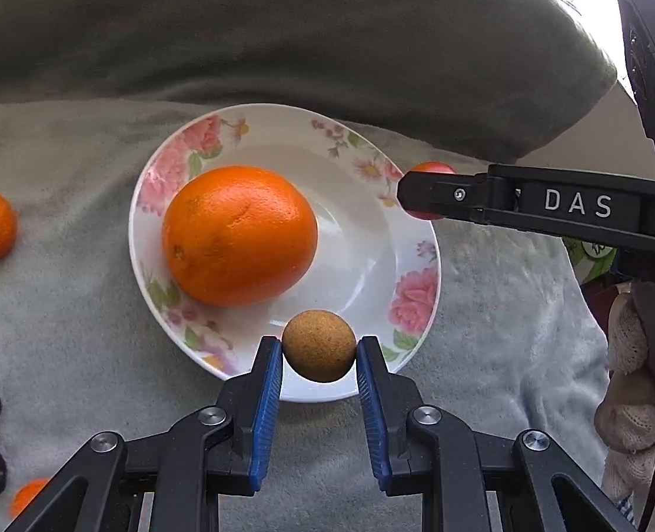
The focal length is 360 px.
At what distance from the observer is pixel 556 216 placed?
0.287 feet

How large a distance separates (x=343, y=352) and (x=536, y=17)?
0.306 m

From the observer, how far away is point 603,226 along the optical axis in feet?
0.246

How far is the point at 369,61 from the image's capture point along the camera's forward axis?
253mm

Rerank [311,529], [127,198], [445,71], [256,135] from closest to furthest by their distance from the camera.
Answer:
[311,529] → [127,198] → [256,135] → [445,71]

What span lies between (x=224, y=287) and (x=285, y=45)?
0.192 m

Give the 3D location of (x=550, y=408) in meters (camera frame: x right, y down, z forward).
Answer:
(0.194, 0.125, 0.255)

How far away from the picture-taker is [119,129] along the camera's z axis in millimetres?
194

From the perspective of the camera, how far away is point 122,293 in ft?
0.536

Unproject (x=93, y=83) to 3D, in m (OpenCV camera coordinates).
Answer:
(-0.179, -0.139, 0.209)

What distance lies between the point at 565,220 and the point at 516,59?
265 millimetres

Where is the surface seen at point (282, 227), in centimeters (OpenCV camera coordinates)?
(-1.8, -1.5, 14.4)

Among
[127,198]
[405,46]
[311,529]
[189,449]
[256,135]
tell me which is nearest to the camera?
[189,449]

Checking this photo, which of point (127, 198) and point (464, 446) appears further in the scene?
point (127, 198)

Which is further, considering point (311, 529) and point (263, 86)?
point (263, 86)

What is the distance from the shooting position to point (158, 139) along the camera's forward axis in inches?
8.06

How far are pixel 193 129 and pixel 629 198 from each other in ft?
0.666

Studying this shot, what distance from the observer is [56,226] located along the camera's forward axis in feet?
0.513

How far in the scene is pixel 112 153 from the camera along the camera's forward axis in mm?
187

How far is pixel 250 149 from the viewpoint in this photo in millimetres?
213

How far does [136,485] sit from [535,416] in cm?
28.5

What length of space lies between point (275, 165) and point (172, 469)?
7.61 inches

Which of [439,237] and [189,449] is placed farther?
[439,237]
